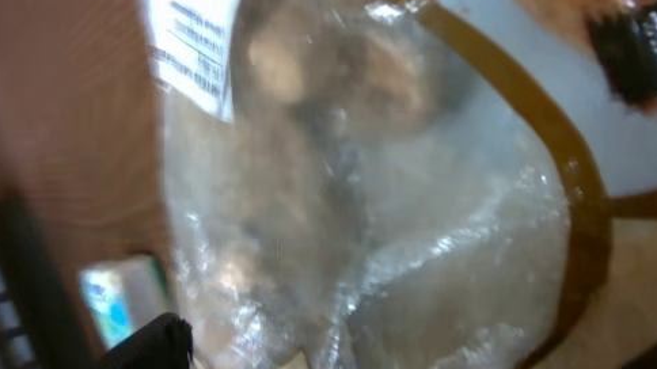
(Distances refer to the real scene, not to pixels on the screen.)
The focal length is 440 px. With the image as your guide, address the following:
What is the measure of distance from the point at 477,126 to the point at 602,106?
2.3cm

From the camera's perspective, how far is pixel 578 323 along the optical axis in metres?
0.08

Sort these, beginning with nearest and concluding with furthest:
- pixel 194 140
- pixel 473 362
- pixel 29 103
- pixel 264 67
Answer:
1. pixel 473 362
2. pixel 264 67
3. pixel 194 140
4. pixel 29 103

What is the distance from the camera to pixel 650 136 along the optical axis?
2.58 inches

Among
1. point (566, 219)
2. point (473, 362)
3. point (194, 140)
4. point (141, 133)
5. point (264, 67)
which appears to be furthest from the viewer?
point (141, 133)

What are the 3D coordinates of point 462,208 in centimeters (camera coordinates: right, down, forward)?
(2.9, 0.5, 9.3)

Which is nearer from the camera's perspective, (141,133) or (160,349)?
(160,349)

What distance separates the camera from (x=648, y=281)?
72 millimetres

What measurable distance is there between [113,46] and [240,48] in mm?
104

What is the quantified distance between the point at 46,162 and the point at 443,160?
0.36 m

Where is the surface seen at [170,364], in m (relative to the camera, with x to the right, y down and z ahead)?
(-0.031, 0.035, 0.088)

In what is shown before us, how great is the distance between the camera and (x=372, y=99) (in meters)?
0.10

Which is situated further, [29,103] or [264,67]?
[29,103]

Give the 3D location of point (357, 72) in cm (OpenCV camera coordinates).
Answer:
(0.7, -2.6, 10.0)

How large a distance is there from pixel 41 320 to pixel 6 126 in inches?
7.70

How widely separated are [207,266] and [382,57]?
0.12m

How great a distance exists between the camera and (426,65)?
8.9 cm

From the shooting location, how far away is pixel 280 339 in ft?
0.51

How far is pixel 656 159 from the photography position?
0.217ft

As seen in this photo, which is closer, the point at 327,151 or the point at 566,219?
the point at 566,219

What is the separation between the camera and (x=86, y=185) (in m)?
0.30

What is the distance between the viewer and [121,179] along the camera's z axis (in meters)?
0.24

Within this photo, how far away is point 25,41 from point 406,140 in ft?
1.02
